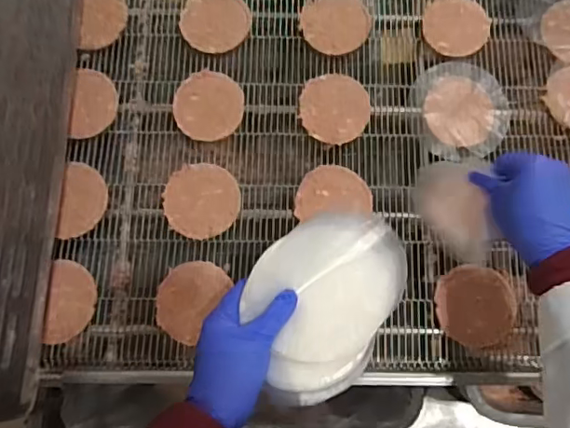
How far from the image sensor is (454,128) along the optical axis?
61.6cm

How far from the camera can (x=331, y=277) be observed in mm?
490

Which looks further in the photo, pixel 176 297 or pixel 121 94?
pixel 121 94

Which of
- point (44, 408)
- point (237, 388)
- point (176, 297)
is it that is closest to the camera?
point (237, 388)

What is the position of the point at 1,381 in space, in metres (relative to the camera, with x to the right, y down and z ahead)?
(-0.239, 0.142, 0.475)

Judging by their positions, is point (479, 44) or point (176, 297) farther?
point (479, 44)

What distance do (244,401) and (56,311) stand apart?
249 millimetres

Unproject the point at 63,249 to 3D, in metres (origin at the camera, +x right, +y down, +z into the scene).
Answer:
(-0.238, 0.038, 0.599)

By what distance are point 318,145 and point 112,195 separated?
9.50 inches

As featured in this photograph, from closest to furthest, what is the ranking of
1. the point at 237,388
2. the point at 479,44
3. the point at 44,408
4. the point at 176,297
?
1. the point at 237,388
2. the point at 176,297
3. the point at 479,44
4. the point at 44,408

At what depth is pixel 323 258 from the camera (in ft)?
1.598

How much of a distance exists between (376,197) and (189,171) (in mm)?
216

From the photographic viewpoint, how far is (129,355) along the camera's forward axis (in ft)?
1.930

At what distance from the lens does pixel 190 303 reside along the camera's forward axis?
0.571 meters

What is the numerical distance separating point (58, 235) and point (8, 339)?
14.3cm

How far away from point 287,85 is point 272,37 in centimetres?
6.8

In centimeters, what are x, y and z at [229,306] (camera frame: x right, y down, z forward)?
(-4.9, 8.4, 49.1)

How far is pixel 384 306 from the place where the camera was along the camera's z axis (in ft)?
1.525

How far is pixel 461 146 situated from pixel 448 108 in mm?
50

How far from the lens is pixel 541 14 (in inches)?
25.46

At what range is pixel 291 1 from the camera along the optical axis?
67.1cm

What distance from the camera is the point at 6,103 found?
48.6 cm

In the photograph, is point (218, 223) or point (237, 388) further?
point (218, 223)
